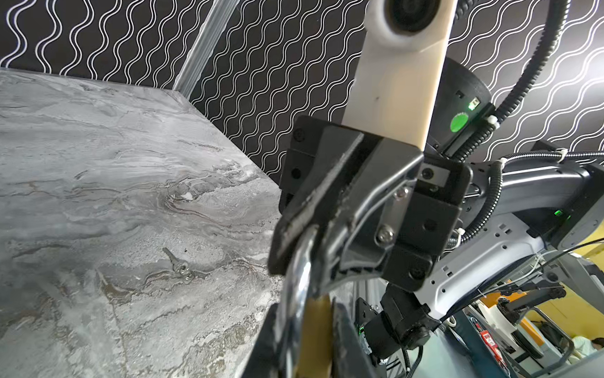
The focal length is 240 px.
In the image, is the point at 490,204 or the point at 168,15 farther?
the point at 168,15

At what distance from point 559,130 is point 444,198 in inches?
27.19

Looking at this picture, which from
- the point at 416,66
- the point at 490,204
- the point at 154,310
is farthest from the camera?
the point at 154,310

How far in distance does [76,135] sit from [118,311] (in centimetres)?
28.0

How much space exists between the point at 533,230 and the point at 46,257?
0.599 metres

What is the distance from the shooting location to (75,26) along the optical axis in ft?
1.469

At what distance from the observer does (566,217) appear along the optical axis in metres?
0.303

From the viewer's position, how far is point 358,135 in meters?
0.109

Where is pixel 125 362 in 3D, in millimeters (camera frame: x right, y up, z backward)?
(-169, -156, -239)

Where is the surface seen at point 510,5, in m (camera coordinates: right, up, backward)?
(0.464, 0.379, -0.499)

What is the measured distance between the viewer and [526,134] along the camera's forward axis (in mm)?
560

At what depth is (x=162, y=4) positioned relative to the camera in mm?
552

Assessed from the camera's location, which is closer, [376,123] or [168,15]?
[376,123]

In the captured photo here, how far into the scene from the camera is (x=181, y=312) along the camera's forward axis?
301mm

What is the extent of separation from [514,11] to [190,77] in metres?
0.858

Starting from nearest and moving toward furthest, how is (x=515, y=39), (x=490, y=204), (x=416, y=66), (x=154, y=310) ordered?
(x=416, y=66) → (x=490, y=204) → (x=154, y=310) → (x=515, y=39)

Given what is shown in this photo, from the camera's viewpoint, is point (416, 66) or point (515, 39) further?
point (515, 39)

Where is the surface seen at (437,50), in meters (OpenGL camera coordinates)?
(0.060, 0.057, -0.102)

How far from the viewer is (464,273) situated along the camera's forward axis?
0.366m

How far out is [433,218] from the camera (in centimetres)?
12.6

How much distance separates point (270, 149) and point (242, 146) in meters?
0.101

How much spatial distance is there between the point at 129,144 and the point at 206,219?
7.43 inches

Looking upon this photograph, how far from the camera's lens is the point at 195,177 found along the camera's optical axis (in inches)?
19.62
